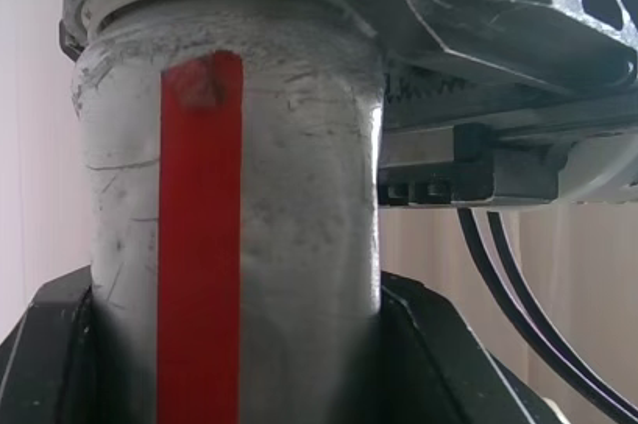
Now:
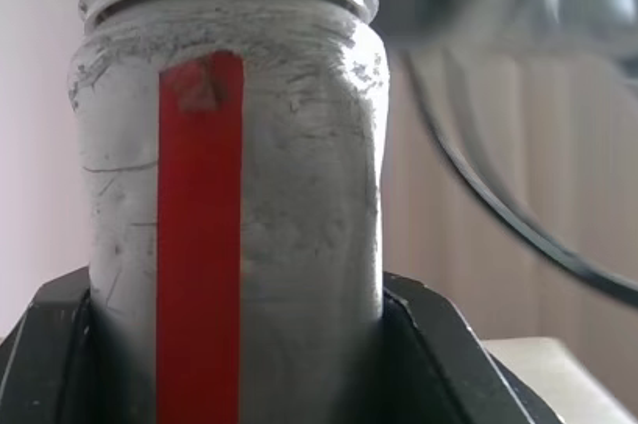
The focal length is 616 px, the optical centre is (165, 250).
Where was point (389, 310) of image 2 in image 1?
on the gripper
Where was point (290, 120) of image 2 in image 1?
moved
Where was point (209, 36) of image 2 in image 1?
moved
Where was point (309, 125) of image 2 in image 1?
moved
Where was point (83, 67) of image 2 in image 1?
on the gripper
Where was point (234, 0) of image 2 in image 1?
moved
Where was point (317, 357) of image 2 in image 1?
on the gripper
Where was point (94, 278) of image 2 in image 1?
on the gripper
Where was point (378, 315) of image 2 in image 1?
on the gripper
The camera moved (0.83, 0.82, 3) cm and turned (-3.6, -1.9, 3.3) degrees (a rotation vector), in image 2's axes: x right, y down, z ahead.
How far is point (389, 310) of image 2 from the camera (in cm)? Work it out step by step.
Match in image 1: it moves with the camera, so can't triangulate
Depth ≈ 7.6 cm
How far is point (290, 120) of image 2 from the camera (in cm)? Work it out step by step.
Match in image 1: it moved, so can't triangulate
Depth ≈ 6.7 cm
